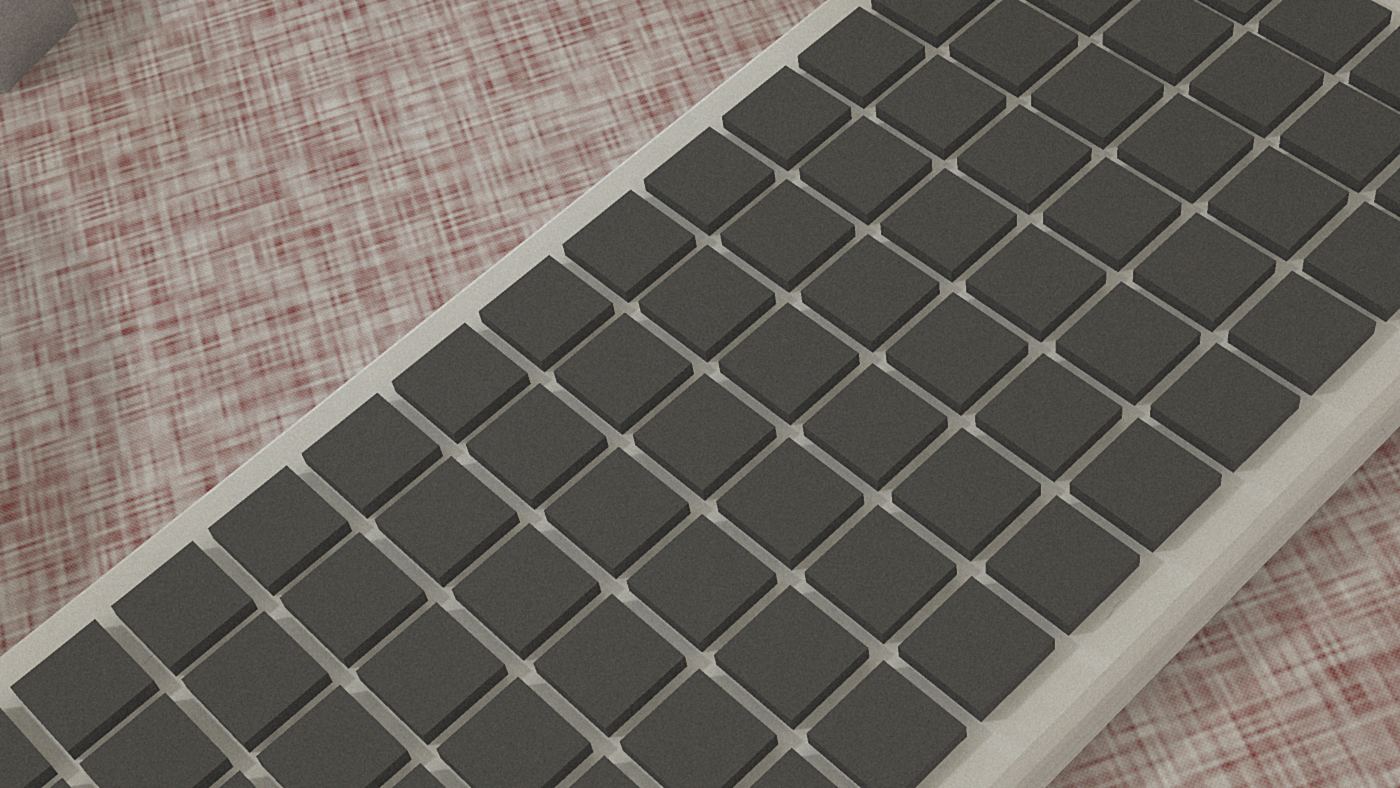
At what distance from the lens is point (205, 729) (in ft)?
1.081

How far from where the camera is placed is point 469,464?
352mm

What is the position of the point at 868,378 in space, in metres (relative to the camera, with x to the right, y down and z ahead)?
(0.027, -0.002, 0.349)

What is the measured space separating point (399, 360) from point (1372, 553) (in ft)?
0.520

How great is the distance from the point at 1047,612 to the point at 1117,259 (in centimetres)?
6.7

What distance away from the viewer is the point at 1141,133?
372mm

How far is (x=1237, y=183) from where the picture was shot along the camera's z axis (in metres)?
0.363

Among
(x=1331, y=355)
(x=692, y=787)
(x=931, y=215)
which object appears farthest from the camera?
(x=931, y=215)

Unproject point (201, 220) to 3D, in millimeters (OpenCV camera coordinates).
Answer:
(-93, -32, 410)

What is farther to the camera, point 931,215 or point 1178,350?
point 931,215

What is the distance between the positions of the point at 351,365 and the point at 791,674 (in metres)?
0.109

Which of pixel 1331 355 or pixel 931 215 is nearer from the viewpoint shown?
pixel 1331 355

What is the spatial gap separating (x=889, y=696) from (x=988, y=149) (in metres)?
0.105

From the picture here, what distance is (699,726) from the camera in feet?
1.038

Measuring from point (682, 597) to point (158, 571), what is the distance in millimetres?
83

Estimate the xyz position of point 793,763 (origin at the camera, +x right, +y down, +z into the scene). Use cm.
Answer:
(1.3, 5.2, 31.1)

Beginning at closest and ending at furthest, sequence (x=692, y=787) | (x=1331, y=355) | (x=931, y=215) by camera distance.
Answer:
(x=692, y=787) → (x=1331, y=355) → (x=931, y=215)

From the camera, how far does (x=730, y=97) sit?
393 millimetres

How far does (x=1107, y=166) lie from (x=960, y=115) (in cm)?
2.8

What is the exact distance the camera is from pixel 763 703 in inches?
12.59

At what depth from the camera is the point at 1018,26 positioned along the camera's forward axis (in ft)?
1.281

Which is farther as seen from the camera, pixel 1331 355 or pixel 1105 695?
pixel 1331 355

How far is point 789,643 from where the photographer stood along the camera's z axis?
1.058ft
